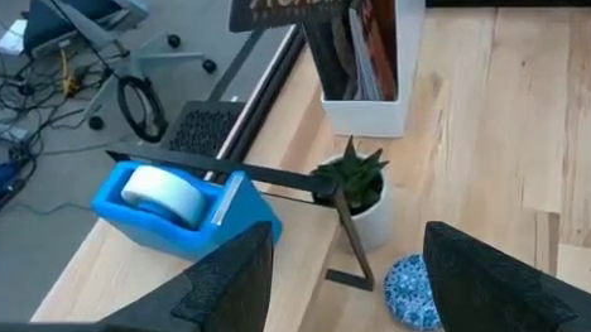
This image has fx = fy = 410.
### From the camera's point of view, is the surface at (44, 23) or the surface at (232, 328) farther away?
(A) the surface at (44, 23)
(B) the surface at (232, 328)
A

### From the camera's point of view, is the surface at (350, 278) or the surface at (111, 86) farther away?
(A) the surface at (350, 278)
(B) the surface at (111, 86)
B

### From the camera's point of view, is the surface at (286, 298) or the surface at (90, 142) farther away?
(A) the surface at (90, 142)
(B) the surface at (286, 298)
A

